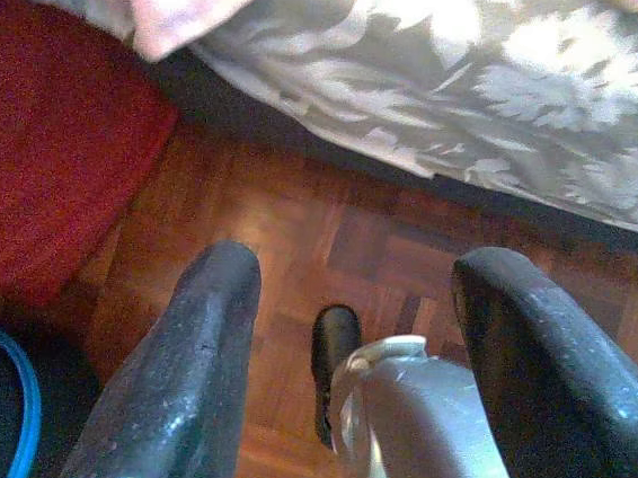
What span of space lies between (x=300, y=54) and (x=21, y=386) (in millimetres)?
428

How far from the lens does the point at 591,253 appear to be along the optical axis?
0.672 metres

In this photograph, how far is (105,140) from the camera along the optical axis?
0.518 m

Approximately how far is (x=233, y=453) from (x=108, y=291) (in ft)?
2.187

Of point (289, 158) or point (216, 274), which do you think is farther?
point (289, 158)

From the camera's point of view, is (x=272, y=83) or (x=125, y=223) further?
(x=125, y=223)

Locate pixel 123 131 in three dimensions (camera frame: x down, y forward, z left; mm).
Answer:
(-128, 540, 232)

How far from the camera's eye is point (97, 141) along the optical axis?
50.6cm

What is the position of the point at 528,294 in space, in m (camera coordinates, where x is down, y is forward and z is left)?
(0.009, 0.074, -0.034)

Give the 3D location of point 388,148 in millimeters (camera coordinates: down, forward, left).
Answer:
(-85, 424, -64)

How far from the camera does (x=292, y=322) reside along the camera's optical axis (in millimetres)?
669

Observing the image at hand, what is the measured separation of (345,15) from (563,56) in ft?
0.440

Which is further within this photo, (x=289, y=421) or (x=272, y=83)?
(x=289, y=421)

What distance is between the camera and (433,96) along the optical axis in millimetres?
323

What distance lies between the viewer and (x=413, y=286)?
2.196 ft

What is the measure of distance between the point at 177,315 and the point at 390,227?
619 mm

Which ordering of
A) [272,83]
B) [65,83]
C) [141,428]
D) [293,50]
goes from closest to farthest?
[141,428]
[293,50]
[272,83]
[65,83]

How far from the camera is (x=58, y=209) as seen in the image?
1.658ft

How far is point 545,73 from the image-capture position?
0.279 m

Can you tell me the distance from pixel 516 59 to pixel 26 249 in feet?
1.663

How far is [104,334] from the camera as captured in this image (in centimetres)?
66.7

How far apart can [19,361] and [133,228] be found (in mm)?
247

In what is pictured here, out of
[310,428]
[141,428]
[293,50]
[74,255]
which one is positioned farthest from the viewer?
[310,428]
